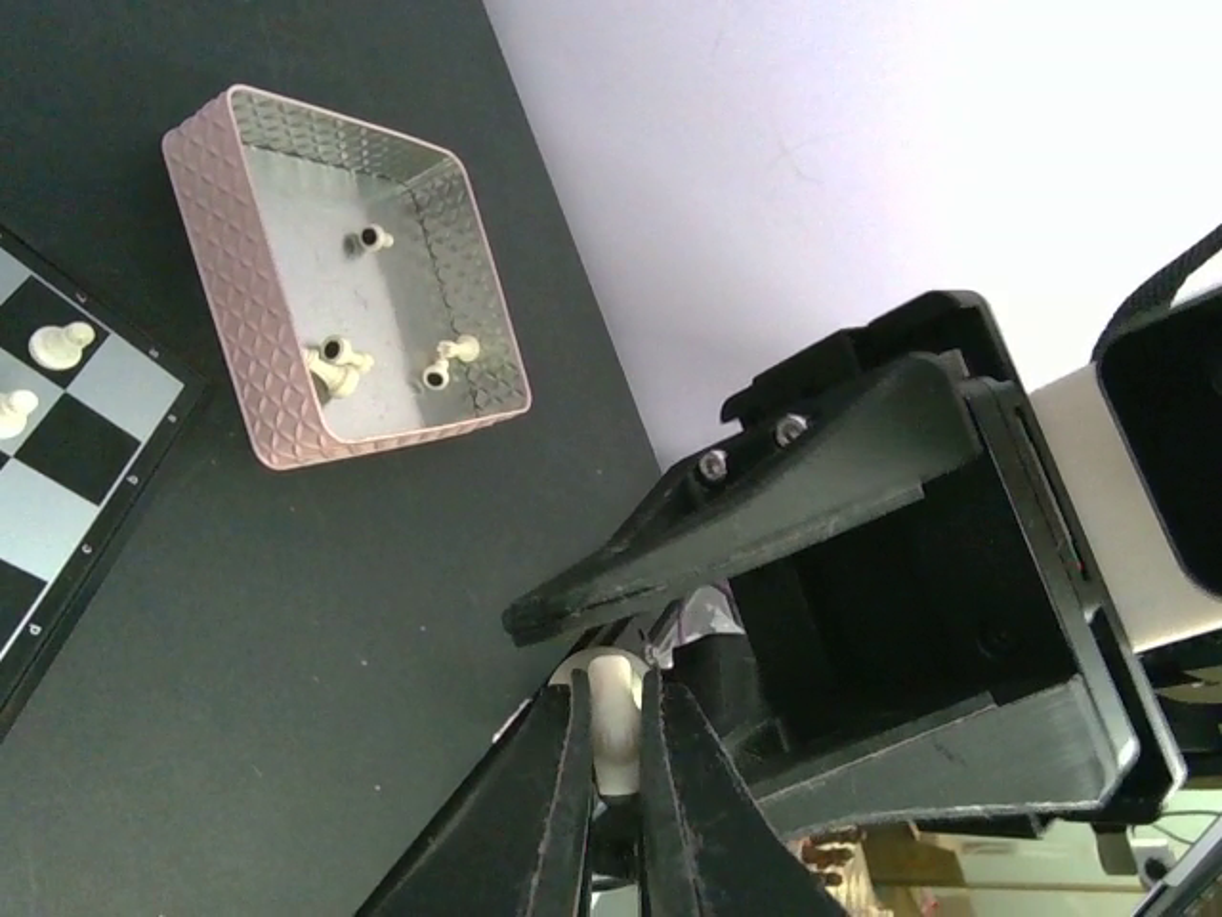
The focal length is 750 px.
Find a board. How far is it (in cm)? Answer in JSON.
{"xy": [107, 419], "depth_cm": 28.2}
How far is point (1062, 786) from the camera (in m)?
0.112
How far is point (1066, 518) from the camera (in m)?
0.133
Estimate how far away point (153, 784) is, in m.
0.280
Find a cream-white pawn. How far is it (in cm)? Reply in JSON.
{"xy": [58, 348], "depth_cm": 26.6}
